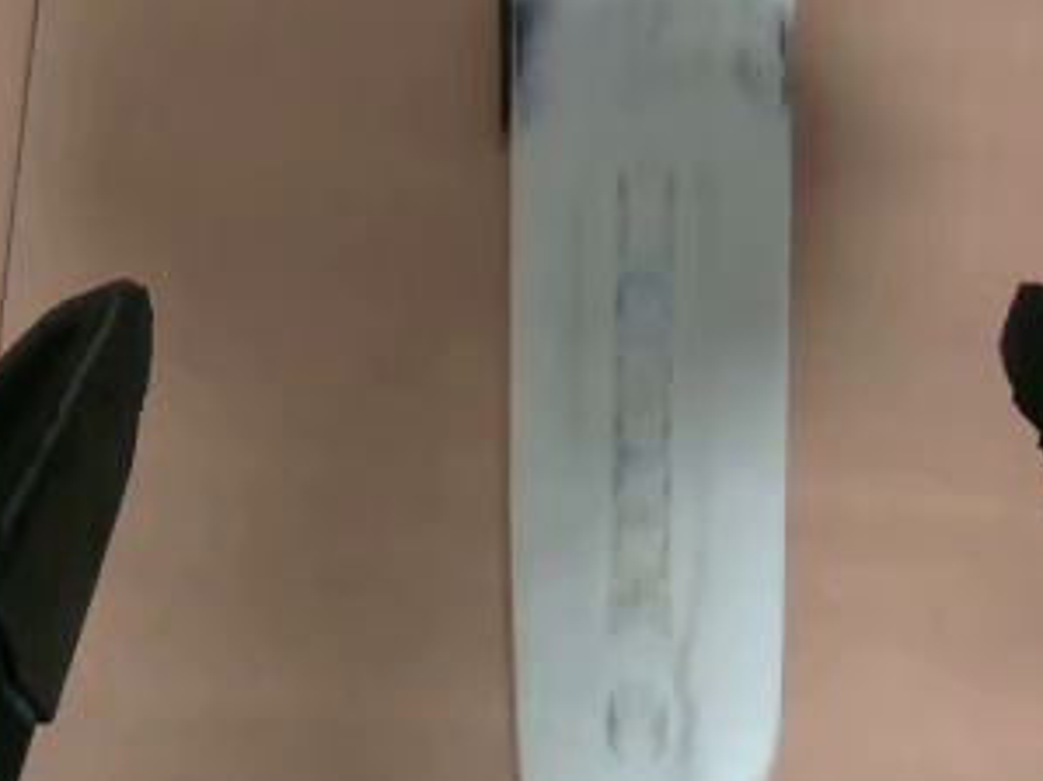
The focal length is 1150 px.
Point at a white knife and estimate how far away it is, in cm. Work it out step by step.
Position in the image: (650, 113)
Endpoints: (516, 318), (787, 333)
Apparent span = √((787 − 516)² + (333 − 318)²) = 271 px
Real span ≈ 4.7 cm
Distance from the camera = focal length × real span / apparent span = 1150 × 4.7 / 271 = 19.9 cm
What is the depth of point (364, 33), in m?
0.20
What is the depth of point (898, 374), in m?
0.20
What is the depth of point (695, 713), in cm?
17.9
